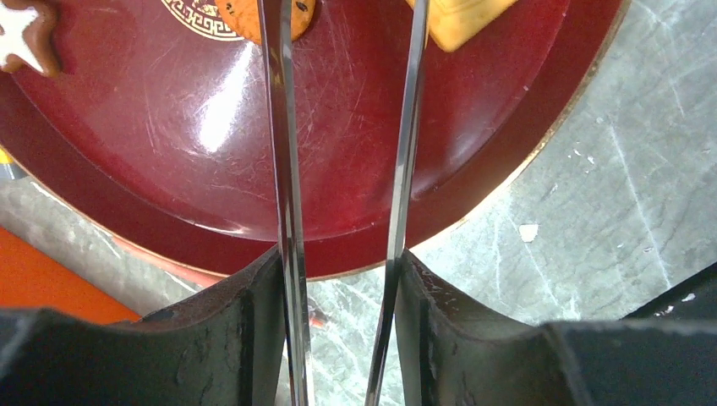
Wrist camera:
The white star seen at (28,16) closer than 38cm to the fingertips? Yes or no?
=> Yes.
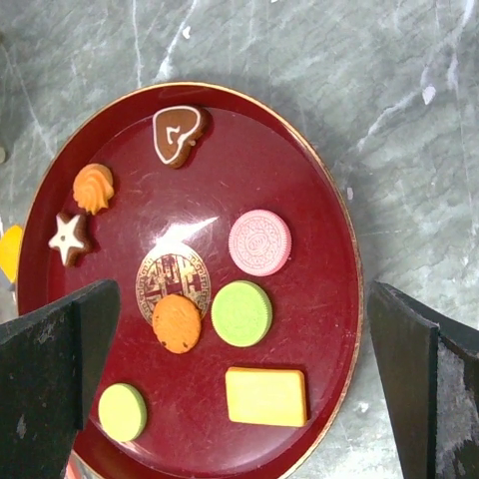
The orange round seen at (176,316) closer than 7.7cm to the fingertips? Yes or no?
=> No.
